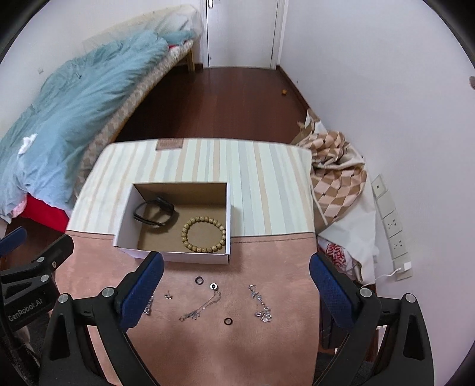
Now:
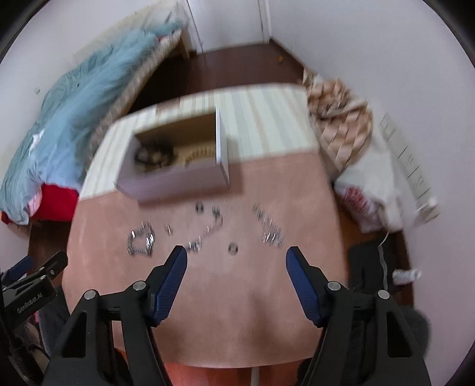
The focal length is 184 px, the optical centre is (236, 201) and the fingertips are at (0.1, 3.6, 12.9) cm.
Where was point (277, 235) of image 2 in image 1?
[267, 314]
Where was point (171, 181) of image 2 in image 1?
[173, 256]
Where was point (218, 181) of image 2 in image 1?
[220, 261]
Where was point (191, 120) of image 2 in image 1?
[198, 185]
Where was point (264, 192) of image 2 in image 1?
[261, 273]
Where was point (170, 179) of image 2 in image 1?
[172, 255]
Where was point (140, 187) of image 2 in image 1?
[140, 253]
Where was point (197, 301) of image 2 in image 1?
[194, 358]
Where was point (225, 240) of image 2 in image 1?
[221, 313]
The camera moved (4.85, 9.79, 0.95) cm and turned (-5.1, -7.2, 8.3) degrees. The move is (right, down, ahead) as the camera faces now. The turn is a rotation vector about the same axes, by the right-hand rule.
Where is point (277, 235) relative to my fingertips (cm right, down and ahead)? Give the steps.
Same point in image 1: (267, 314)
Lens distortion: too large to triangulate
Depth ≈ 24.6 cm
Right of the camera ≈ 5.7 cm
Down from the camera ≈ 4.7 cm
From the fingertips = (right, down, depth) − fingertips = (5.7, 4.7, 24.6) − (0.1, 3.6, 12.9) = (5.6, 1.1, 11.7) cm
Between the fingers? no
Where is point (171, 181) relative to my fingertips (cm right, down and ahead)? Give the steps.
Same point in image 1: (173, 256)
Lens distortion: too large to triangulate
Depth ≈ 25.9 cm
Right of the camera ≈ -9.6 cm
Down from the camera ≈ -2.9 cm
From the fingertips = (right, down, depth) − fingertips = (-9.6, -2.9, 25.9) − (0.1, 3.6, 12.9) = (-9.7, -6.5, 13.0) cm
Between the fingers? no
